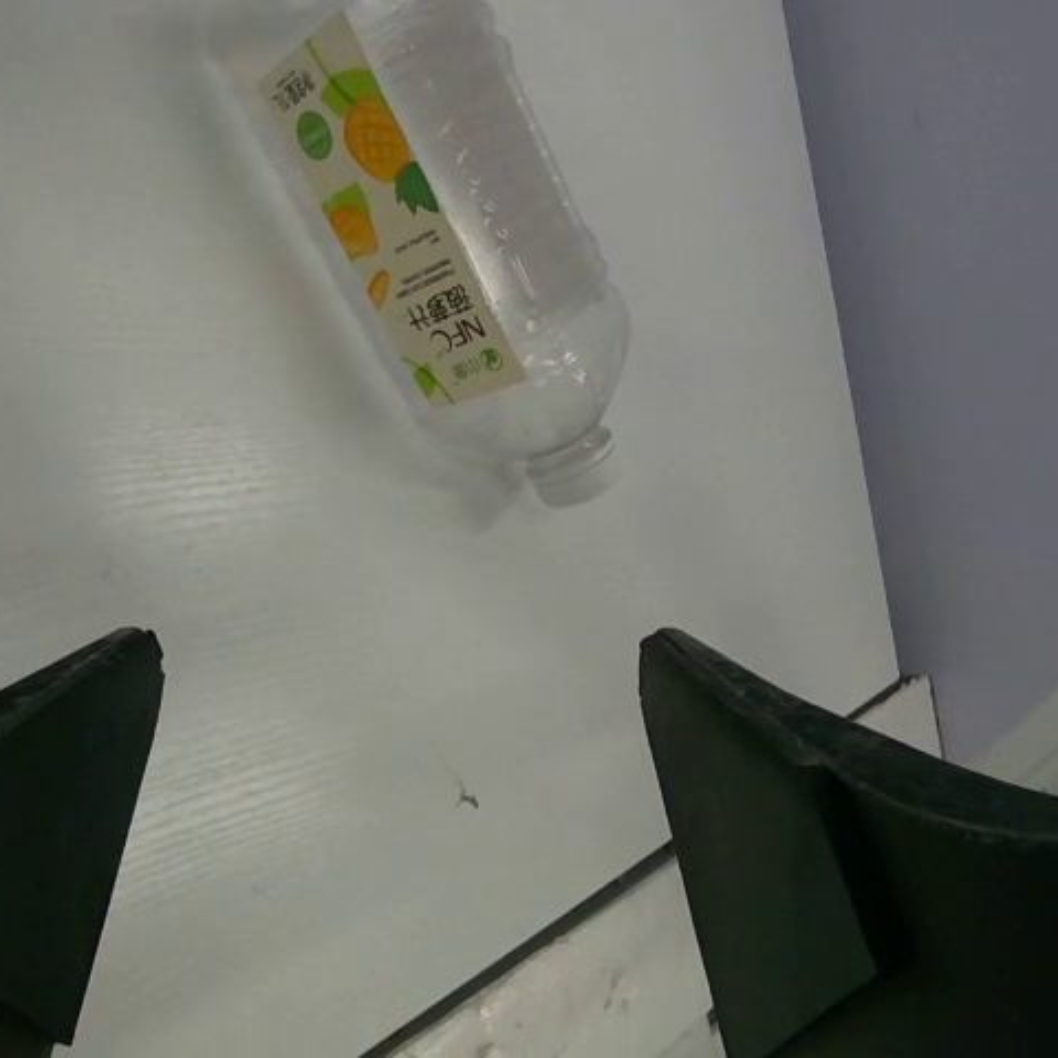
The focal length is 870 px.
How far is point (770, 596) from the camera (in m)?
0.58
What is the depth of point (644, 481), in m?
0.49
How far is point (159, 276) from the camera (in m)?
0.29
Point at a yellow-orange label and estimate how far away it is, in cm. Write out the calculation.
Position in the image: (380, 208)
Edge pixels: (301, 48), (476, 395)
Apparent size = √((476 − 301)² + (395 − 48)²) = 389 px
Real size ≈ 13.3 cm
Depth = focal length × real size / apparent size = 870 × 13.3 / 389 = 29.7 cm
